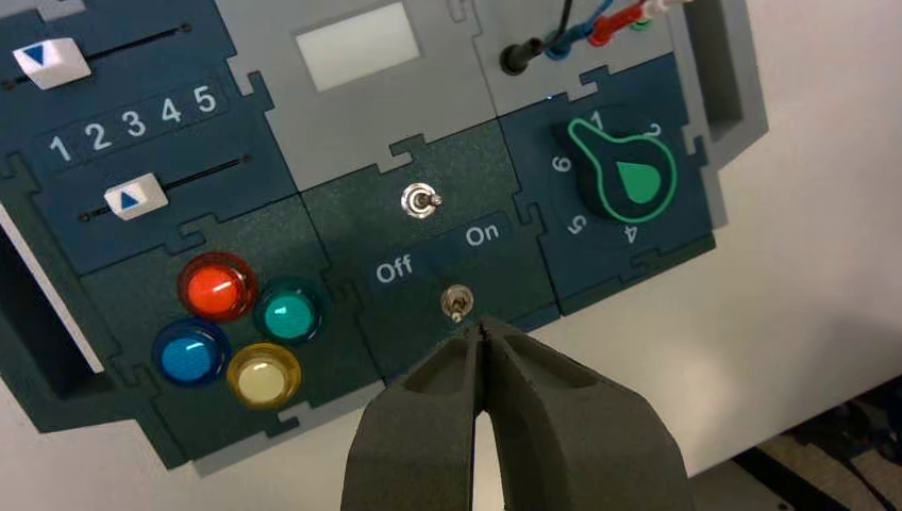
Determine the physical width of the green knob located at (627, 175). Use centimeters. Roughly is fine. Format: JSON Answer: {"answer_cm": 5}
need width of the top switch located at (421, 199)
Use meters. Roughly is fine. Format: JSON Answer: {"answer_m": 0.02}
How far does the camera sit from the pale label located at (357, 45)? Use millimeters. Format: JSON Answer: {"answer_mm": 203}
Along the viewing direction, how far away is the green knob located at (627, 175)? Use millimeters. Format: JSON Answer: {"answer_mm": 217}
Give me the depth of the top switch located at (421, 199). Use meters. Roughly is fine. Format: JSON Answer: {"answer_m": 0.22}
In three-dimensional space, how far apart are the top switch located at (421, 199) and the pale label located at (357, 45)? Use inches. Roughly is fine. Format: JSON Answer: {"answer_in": 3}
